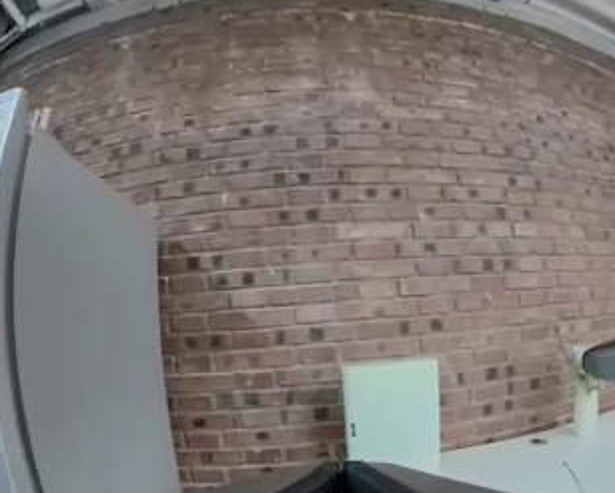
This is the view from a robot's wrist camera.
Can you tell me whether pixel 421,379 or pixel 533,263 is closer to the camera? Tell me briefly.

Pixel 421,379 is closest.

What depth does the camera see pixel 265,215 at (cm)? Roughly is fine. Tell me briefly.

Its depth is about 89 cm.

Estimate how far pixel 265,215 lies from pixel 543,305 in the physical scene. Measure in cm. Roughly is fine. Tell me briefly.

It's about 95 cm.

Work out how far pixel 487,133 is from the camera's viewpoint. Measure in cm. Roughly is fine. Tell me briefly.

Approximately 97 cm.

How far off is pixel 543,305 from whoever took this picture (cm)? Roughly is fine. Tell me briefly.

Looks like 83 cm.

